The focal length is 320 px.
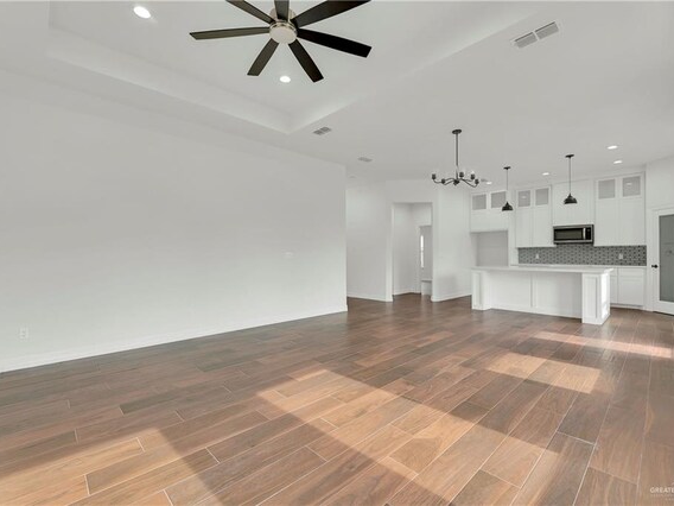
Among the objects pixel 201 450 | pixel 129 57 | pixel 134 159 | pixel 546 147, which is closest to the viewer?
pixel 201 450

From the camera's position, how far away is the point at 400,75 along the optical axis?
3.47 meters

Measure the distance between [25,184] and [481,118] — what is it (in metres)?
5.59

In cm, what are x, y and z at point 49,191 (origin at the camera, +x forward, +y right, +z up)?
(365, -327, 70)

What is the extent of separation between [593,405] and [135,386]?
13.1 ft

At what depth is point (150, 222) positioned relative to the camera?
4.34 meters

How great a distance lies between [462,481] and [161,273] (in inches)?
166

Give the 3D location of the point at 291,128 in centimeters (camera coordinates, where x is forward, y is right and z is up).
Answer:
(497, -71, 193)

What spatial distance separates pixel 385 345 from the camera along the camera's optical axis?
168 inches

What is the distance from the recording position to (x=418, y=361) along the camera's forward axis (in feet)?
11.8

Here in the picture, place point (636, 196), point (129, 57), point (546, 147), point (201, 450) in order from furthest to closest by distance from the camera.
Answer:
1. point (636, 196)
2. point (546, 147)
3. point (129, 57)
4. point (201, 450)

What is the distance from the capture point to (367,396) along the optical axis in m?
2.77

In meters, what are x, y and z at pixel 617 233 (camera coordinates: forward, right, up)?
(7.00, 6.15, 0.43)

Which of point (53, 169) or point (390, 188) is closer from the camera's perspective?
point (53, 169)

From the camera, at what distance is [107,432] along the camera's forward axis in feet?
7.44

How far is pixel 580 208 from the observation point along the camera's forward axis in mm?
7482

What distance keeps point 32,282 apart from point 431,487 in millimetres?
4361

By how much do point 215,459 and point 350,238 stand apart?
23.6ft

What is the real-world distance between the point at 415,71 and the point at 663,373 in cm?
392

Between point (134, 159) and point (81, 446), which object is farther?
point (134, 159)

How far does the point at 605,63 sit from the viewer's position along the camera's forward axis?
10.3ft

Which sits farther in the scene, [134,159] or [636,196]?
[636,196]

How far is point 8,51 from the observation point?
121 inches
